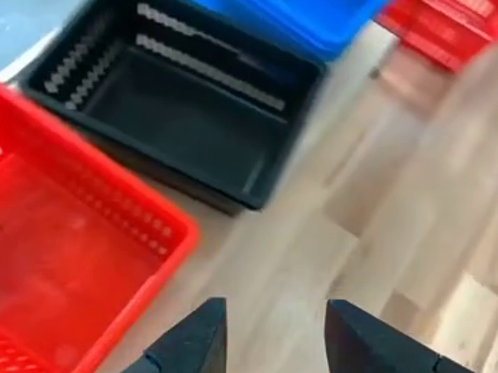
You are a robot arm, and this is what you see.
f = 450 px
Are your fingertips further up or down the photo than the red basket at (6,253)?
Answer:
Down
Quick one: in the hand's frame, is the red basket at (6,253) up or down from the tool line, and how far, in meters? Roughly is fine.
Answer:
Down by 0.04 m
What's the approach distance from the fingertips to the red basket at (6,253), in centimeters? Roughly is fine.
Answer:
16 cm
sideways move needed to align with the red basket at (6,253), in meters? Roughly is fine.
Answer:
Left by 0.16 m
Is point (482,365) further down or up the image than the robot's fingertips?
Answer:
Down
